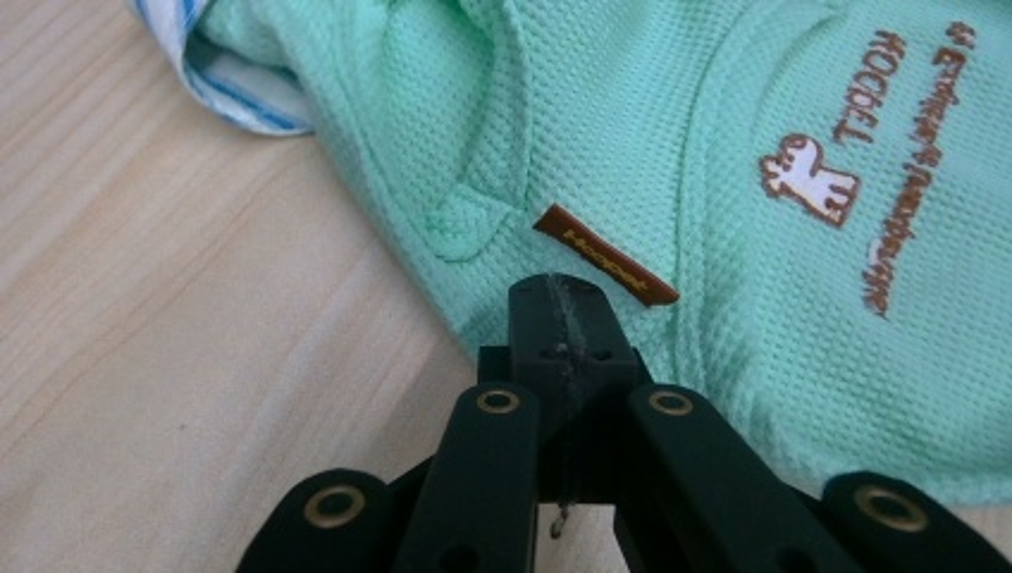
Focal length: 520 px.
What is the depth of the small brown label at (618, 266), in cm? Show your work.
Actual span ≈ 2.9 cm
Edges: (544, 214), (669, 302)
Apparent span = √((669 - 544)² + (302 - 214)²) = 153 px
Depth = focal length · actual span / apparent span = 520 · 2.9 / 153 = 9.9 cm
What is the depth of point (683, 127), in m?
0.11
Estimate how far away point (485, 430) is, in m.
0.07
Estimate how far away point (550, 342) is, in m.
0.08
